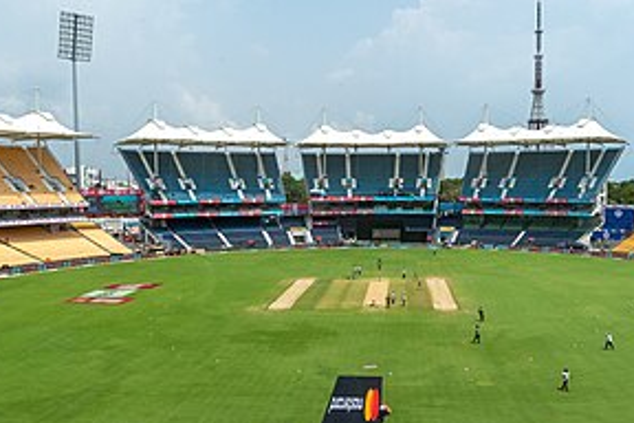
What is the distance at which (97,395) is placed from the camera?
2449 centimetres

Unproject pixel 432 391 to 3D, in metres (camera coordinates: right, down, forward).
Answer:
(4.28, 6.60, 23.78)

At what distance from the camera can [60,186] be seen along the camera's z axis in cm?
7791

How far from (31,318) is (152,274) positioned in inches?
709

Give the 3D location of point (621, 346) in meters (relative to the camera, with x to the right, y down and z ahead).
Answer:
(14.10, 6.28, 29.15)

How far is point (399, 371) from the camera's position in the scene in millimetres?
26362

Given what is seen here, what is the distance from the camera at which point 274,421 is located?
69.5 ft

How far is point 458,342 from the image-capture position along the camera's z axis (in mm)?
30670

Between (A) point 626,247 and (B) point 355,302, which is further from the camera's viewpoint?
(A) point 626,247

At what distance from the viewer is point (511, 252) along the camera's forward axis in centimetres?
7199

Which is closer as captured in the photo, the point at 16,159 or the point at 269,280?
the point at 269,280

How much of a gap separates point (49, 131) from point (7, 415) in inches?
2168

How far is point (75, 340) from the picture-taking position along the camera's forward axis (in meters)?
33.0

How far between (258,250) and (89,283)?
88.7ft

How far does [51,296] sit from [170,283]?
27.4ft

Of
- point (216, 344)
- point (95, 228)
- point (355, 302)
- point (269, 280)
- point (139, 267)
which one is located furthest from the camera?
point (95, 228)

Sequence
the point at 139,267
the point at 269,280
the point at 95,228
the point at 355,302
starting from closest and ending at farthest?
1. the point at 355,302
2. the point at 269,280
3. the point at 139,267
4. the point at 95,228

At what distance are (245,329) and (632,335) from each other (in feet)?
64.2

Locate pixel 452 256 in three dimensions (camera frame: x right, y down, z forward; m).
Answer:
(14.25, 4.77, 67.87)

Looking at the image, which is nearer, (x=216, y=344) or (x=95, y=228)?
(x=216, y=344)

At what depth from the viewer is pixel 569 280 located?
49605mm

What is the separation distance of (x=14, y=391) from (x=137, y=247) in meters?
51.0

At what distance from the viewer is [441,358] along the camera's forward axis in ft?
92.0
